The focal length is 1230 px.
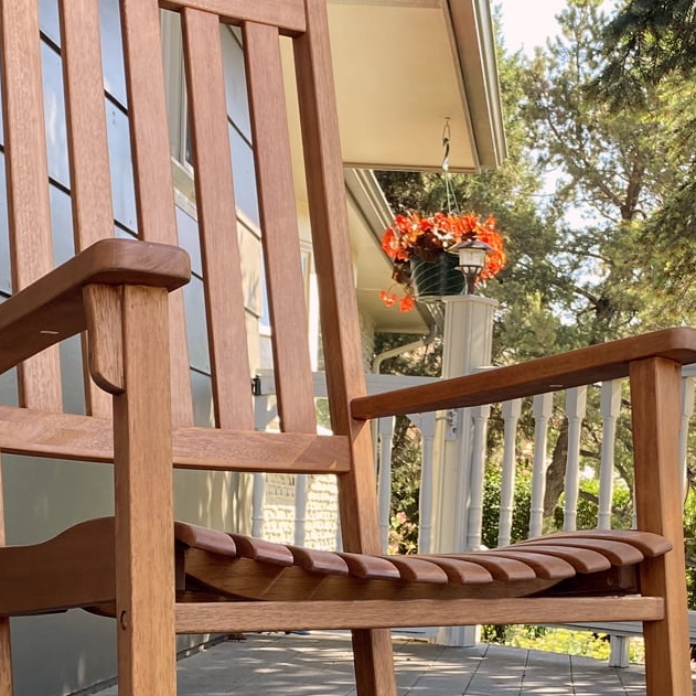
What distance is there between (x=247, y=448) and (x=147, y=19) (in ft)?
1.78

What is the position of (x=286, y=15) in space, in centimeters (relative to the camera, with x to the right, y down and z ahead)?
(-8, -43, 164)

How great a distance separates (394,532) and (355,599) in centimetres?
1056

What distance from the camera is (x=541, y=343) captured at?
44.8 ft

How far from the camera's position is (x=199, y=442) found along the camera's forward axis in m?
1.41

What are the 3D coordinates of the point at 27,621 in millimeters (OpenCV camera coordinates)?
(-670, 571, 2528)

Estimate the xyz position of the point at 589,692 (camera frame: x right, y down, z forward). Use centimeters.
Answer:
(62, 88, 310)

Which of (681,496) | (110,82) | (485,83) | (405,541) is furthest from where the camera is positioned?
(405,541)

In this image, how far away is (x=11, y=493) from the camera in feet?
8.07

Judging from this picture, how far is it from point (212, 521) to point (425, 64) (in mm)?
2316

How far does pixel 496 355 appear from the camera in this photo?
581 inches

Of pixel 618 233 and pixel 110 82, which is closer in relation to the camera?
pixel 110 82

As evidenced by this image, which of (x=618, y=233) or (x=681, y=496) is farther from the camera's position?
(x=618, y=233)

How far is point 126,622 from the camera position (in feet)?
2.91

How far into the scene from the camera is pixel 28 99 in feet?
4.63

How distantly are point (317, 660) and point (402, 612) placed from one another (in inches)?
106

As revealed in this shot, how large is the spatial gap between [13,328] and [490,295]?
1379cm

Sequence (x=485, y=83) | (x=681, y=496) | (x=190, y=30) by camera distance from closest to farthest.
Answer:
1. (x=681, y=496)
2. (x=190, y=30)
3. (x=485, y=83)

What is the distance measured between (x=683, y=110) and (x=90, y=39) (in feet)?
26.0

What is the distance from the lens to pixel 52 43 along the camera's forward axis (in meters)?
2.64

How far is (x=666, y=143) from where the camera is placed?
8867 mm

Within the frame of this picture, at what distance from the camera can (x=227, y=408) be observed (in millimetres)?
1465

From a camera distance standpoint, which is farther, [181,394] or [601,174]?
[601,174]
